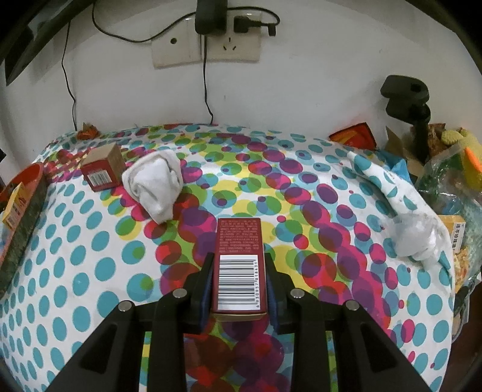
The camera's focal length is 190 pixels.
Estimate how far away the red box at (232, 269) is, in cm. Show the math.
Actual size ~ 2.9 cm
Opposite edges: (213, 269), (265, 269)
Size in pixels = 265 - 213 = 52 px
Depth = focal length * actual size / size in pixels = 190 * 2.9 / 52 = 10.6 cm
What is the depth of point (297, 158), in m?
0.233
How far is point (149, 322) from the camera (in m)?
0.062
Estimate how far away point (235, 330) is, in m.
0.105
